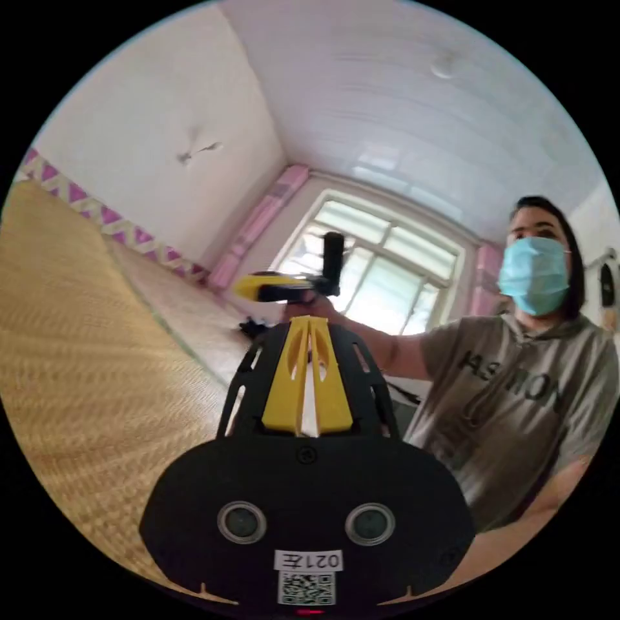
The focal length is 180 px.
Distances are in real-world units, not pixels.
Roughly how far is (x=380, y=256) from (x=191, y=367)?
2.86 meters

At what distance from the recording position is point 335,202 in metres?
2.90

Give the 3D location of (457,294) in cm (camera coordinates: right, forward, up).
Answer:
(223.4, 225.8, 30.8)

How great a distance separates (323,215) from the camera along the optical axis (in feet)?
9.52

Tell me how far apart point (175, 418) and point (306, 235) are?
10.197 feet

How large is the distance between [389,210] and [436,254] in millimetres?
1063

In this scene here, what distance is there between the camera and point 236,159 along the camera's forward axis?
190.1 cm

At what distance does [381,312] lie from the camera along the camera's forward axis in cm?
252.9

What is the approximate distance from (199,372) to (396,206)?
336.6 cm

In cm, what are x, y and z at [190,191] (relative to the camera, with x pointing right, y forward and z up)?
(-152.0, 165.4, 154.1)

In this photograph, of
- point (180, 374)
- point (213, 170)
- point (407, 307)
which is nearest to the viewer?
point (180, 374)

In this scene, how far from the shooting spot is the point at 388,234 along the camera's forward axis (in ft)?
8.69

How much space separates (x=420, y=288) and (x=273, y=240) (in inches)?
95.14

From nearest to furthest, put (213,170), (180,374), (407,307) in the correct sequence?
(180,374) < (213,170) < (407,307)

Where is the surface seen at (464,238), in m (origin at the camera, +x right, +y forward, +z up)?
(2.613, 2.292, 1.302)

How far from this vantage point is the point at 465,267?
226.4cm

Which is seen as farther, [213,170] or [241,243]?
[241,243]

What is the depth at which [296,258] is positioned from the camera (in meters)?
2.87

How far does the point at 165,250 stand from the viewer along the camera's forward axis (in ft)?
5.85

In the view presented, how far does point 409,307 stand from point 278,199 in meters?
2.69

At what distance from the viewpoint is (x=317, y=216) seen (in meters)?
2.91

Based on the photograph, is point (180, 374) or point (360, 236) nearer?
point (180, 374)

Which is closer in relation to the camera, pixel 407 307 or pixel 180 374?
pixel 180 374
